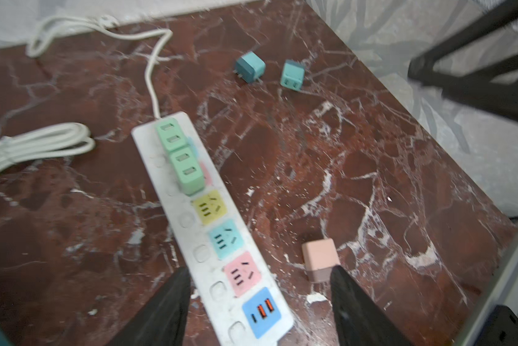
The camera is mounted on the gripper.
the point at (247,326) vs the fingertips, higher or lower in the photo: lower
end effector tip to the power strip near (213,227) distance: 17.5 centimeters
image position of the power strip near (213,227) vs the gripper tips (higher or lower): higher
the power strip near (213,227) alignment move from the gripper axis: 5.7 centimeters to the left / 9.7 centimeters down
